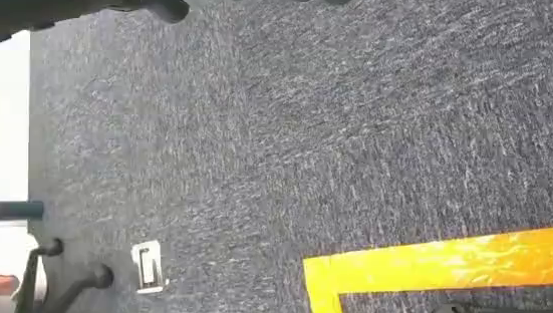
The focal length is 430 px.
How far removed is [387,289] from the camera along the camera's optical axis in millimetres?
563

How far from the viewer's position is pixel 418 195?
1.788ft

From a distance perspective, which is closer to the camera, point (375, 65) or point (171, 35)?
point (375, 65)

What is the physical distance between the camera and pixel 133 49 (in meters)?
0.969

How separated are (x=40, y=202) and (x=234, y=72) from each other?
2.766ft

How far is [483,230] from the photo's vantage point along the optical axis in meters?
0.497

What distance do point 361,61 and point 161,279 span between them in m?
0.589

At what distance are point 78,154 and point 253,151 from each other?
2.020ft

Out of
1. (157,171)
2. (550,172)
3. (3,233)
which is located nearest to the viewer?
(550,172)

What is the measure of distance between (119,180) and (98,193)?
102mm

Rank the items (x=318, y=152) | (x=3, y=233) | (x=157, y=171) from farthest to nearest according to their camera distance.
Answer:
(x=3, y=233) → (x=157, y=171) → (x=318, y=152)

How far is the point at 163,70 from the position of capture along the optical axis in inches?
35.05

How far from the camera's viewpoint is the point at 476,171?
1.661ft

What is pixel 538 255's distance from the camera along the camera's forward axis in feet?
1.521

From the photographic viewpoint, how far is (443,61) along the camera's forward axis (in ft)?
1.769

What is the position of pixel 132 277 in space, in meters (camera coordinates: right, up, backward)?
(-0.319, -0.268, -0.937)

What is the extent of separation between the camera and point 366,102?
59.7 cm

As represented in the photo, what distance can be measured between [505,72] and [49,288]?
1.229 m

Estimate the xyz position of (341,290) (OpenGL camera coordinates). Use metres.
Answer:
(0.089, -0.185, -0.604)

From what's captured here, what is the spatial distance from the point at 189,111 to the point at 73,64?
1.777ft

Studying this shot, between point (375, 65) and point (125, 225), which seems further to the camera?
point (125, 225)

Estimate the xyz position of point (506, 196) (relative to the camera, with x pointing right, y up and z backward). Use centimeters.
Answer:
(25.1, -4.3, -48.6)

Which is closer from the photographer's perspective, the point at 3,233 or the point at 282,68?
the point at 282,68
